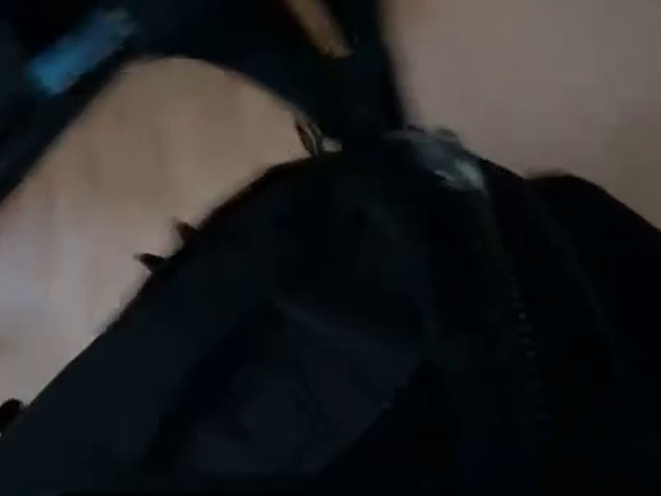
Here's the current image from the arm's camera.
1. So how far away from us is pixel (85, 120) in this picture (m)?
It's roughly 0.496 m from the lens.
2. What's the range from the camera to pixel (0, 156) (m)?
The camera is 0.541 m from pixel (0, 156).
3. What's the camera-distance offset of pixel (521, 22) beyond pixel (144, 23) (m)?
Approximately 0.095 m.
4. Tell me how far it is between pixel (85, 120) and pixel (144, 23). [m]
Close to 0.373 m.
